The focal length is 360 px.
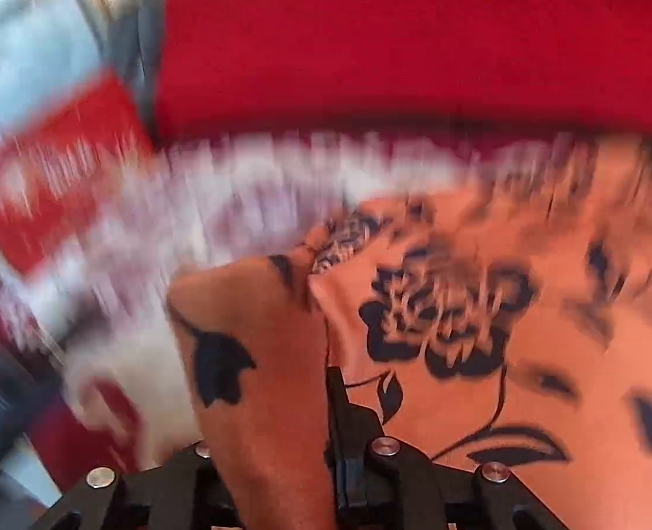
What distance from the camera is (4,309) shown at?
13.80 inches

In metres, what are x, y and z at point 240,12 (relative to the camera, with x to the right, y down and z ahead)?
(-0.124, -0.408, 0.459)

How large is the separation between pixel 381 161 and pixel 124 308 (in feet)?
0.944

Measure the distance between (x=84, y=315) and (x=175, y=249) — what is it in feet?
0.370

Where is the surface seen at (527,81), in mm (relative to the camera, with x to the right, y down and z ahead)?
(230, -205, 318)

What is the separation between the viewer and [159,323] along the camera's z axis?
257mm

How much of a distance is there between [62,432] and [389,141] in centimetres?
43.9

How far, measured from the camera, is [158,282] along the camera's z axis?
0.937 feet

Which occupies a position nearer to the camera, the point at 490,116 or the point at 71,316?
the point at 71,316

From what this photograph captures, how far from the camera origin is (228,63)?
19.23 inches

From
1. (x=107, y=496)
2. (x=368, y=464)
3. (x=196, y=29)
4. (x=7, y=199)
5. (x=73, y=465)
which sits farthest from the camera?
(x=196, y=29)

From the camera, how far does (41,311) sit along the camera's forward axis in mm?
315

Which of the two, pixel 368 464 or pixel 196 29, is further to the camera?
pixel 196 29

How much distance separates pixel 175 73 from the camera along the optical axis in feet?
1.779

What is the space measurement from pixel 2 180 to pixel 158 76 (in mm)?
365

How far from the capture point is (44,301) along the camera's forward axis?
12.86 inches

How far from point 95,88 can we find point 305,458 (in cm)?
56.6

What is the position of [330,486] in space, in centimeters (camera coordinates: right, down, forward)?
(0.2, 4.8, 6.8)

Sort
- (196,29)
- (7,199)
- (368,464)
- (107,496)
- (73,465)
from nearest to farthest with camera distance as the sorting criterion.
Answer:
(107,496) → (368,464) → (73,465) → (7,199) → (196,29)

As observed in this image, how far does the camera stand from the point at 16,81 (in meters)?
0.681

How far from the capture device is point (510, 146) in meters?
0.327

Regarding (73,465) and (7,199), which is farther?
(7,199)

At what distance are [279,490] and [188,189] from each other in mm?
401
